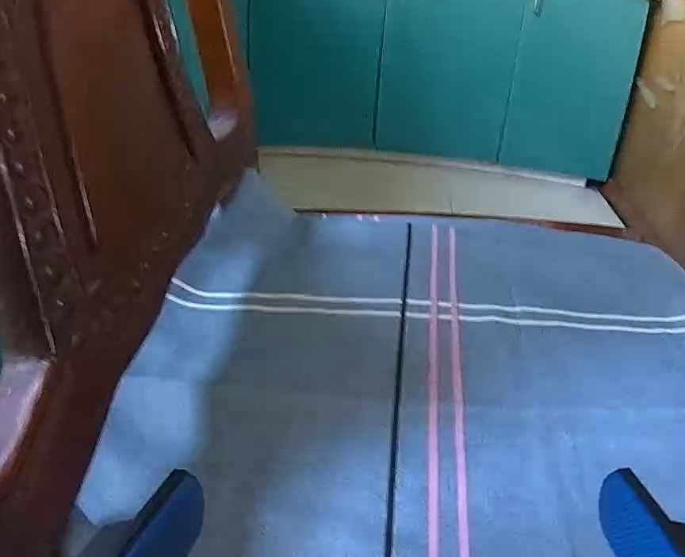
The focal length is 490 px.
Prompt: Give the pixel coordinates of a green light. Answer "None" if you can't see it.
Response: None

Prompt: Along the viewing direction, how far away is the blue cloth near (419, 431)? Answer "None" if you can't see it.
Response: In camera coordinates, the blue cloth near (419, 431) has a depth of 24.8 centimeters.

